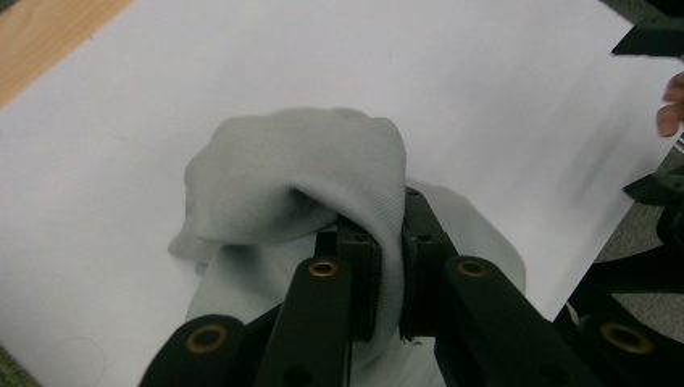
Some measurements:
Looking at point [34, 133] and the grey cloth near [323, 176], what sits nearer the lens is the grey cloth near [323, 176].
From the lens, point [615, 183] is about 34.0cm away.
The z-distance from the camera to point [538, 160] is 33.9cm.
